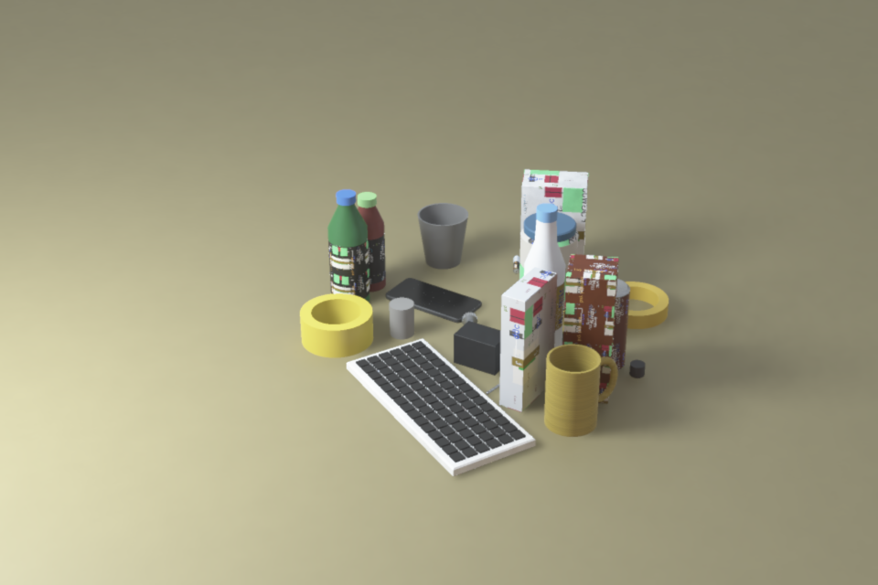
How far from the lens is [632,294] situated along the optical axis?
2.20 m

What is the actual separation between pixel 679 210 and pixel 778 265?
0.25 metres

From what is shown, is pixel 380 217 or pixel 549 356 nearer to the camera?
pixel 549 356

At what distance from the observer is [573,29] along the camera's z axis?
331.9 centimetres

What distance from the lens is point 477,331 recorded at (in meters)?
2.03

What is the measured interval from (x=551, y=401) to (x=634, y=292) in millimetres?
392

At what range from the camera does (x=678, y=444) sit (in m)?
1.87

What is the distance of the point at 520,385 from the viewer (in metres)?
1.91

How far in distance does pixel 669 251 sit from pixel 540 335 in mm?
512

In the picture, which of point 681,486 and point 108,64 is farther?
point 108,64

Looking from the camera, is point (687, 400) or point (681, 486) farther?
point (687, 400)

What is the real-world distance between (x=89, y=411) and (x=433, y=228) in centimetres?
63.2

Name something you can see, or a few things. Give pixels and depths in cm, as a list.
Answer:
- phone (434, 299): 219.2 cm
- mug (574, 389): 184.5 cm

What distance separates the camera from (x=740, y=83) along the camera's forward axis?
9.874 feet

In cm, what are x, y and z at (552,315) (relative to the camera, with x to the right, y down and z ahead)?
(16.0, 3.3, 193.7)

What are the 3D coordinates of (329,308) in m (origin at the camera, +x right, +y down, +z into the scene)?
(-0.168, 0.025, 2.122)

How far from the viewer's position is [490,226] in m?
2.43

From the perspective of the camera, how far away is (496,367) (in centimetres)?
201.2
